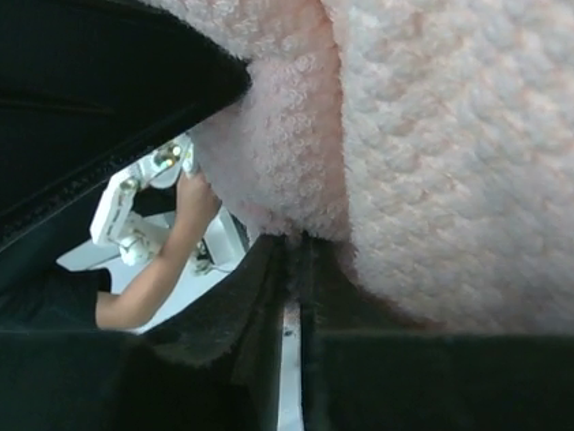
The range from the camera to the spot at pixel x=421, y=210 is 3.8 inches.
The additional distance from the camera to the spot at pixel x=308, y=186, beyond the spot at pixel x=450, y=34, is 2.0 inches.
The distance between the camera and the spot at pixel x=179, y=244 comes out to 41.1 inches.
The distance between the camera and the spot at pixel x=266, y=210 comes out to 5.3 inches.
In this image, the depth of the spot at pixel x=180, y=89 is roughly 4.5 inches.
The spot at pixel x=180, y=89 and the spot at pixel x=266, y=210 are 1.5 inches apart.
